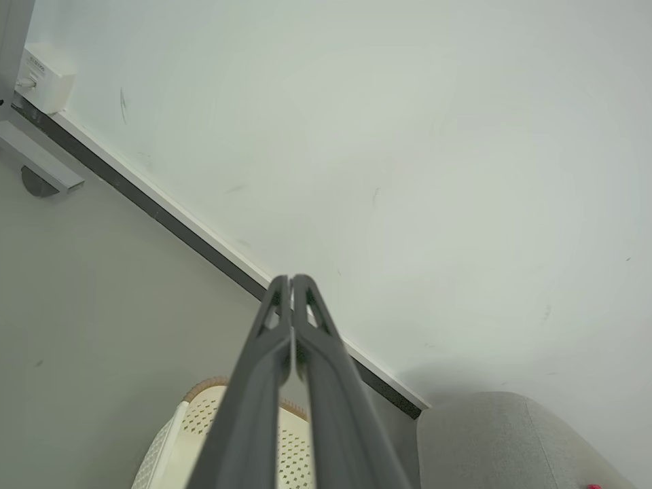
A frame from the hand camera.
Which has more distance from the camera: the point at (435, 370) or the point at (461, 30)?
The point at (435, 370).
What's the z-distance of the point at (51, 403) from the camera?
378 millimeters.
From where this photo was taken, how far away is the point at (460, 113)?
559 millimeters.
Tell me how far into the scene the point at (115, 227) sits, measured from the camera.
626 millimeters.
How far off is the point at (1, 199) from whoever took this picture?
493 millimeters.
How much distance separates the camera from the point at (68, 219)?
562 millimeters.
